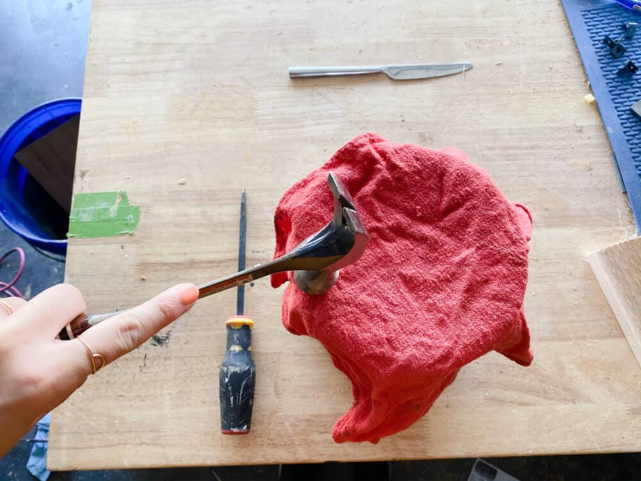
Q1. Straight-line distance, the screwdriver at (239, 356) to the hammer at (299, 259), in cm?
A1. roughly 28.3 cm

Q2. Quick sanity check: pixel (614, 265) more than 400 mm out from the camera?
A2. Yep.

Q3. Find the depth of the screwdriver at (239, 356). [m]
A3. Depth: 0.755 m.

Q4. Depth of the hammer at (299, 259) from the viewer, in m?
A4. 0.517 m from the camera.

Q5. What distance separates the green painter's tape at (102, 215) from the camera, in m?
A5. Depth: 0.834 m.

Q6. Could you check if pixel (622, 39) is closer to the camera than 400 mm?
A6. Nope.

